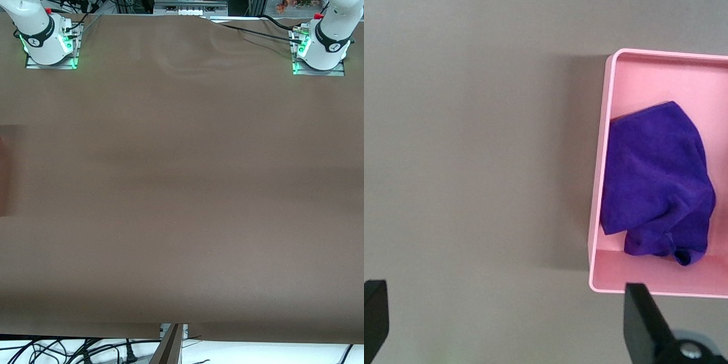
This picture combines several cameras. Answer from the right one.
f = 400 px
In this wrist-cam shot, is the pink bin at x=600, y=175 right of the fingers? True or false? true
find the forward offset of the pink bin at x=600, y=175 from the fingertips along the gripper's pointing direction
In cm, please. 35.4 centimeters
